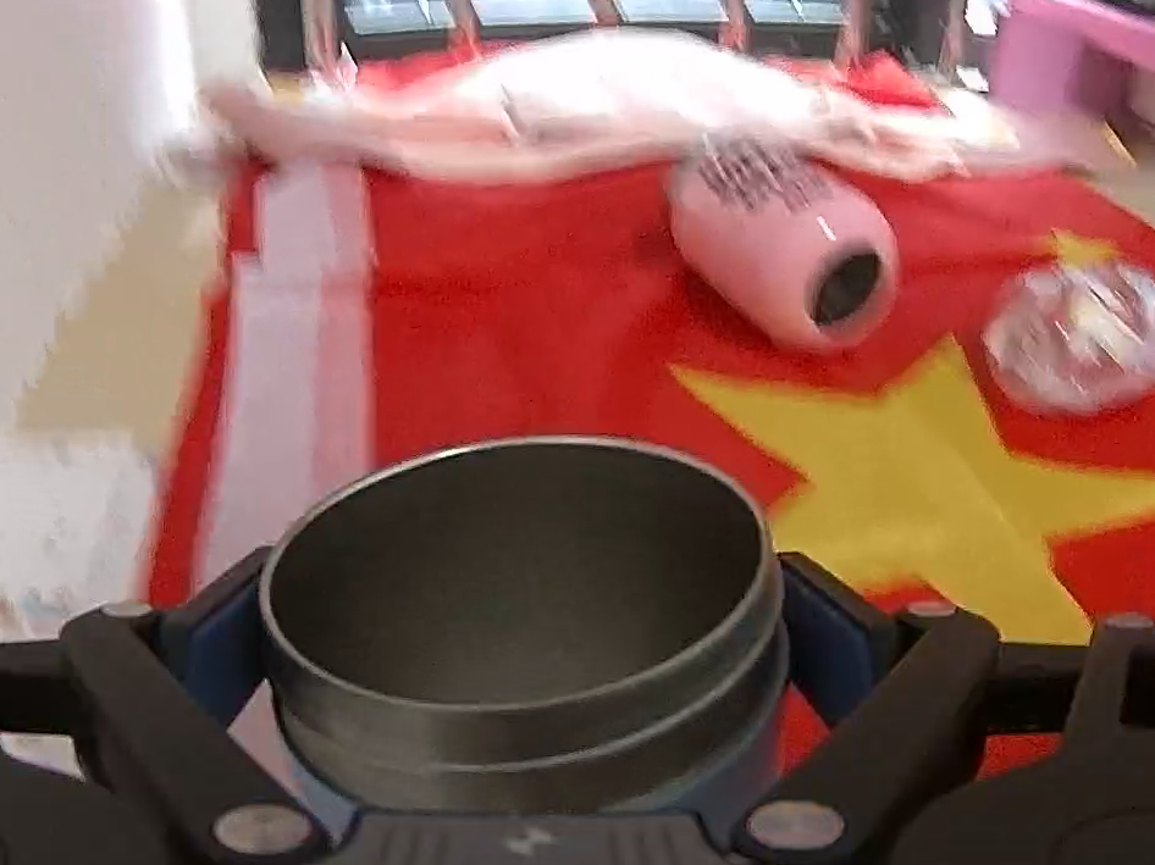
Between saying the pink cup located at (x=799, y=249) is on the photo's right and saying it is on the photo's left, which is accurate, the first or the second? the first
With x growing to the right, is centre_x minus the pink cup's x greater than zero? no
